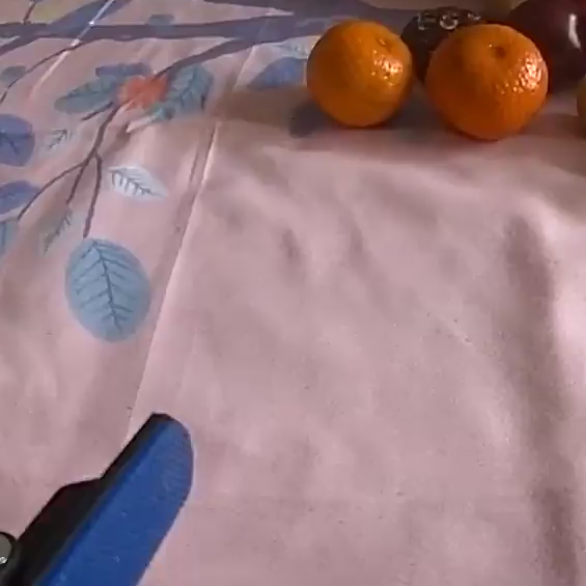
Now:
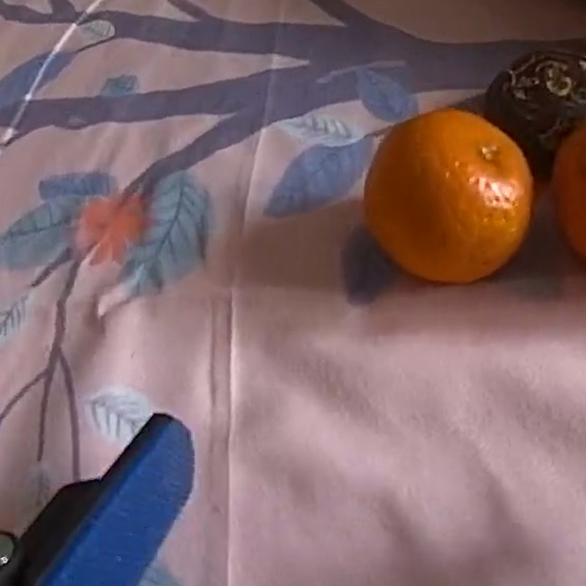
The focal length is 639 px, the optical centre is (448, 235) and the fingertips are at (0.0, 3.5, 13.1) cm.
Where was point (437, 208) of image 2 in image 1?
[345, 67]
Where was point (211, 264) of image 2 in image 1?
[206, 109]
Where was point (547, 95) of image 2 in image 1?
[438, 28]
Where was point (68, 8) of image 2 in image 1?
out of view
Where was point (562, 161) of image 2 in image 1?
[434, 57]
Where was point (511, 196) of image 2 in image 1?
[395, 68]
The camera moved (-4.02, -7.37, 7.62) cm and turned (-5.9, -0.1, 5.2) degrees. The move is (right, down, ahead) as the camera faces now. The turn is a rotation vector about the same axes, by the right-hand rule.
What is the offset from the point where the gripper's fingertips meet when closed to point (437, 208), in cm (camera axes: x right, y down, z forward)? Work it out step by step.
Match in image 1: (345, 67)
Lens distortion: small
With the camera's turn undone = (345, 67) rotated by (5.9, 0.1, -5.2) degrees = (324, 5)
Disparity in y = 5 − 208 = -203 px
Pixels from centre = 5 − 235 = -230 px
Depth = (focal length × move down − pixels from centre × move ahead) / disparity = (639 × (-7.37) − (-230) × 7.62) / (-203) = (-4709.43 − (-1752.6)) / (-203) = -2956.83 / (-203) = 14.6 cm
Right of the camera = (x − centre x) × depth / focal length = (437 − 448) × 14.6 / 639 = -0.3 cm
Down from the camera = (y − centre y) × depth / focal length = (208 − 235) × 14.6 / 639 = -0.6 cm
From the fingertips = (right, down, depth) − fingertips = (-0.3, -0.6, 14.6) − (0.0, 3.5, 13.1) = (-0.3, -4.1, 1.5) cm
Between the fingers? no
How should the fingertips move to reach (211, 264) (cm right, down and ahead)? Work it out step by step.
Match in image 1: (206, 109)
Lens distortion: large, but it mostly cancels out here
With the camera's turn undone = (206, 109) rotated by (5.9, 0.1, -5.2) degrees = (188, 62)
Disparity in y = 62 − 264 = -202 px
Pixels from centre = 62 − 235 = -173 px
Depth = (focal length × move down − pixels from centre × move ahead) / disparity = (639 × (-7.37) − (-173) × 7.62) / (-202) = (-4709.43 − (-1318.26)) / (-202) = -3391.17 / (-202) = 16.8 cm
Right of the camera ≈ -6.6 cm
Down from the camera ≈ 0.8 cm
From the fingertips = (right, down, depth) − fingertips = (-6.6, 0.8, 16.8) − (0.0, 3.5, 13.1) = (-6.6, -2.7, 3.7) cm
Between the fingers? no
